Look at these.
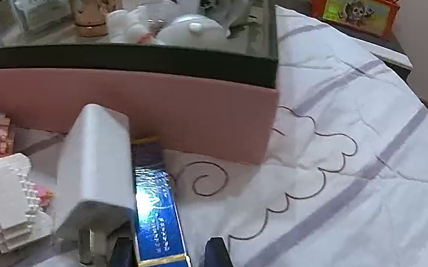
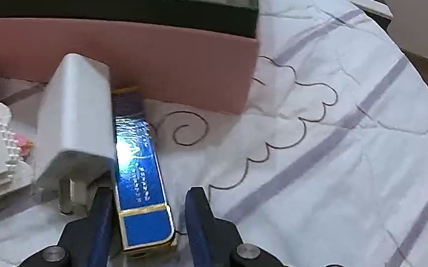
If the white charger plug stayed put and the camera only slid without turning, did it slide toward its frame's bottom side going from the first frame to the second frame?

Yes.

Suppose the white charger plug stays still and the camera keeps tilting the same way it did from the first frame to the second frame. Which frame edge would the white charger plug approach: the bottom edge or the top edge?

The top edge.

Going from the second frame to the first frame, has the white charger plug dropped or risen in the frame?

Dropped.

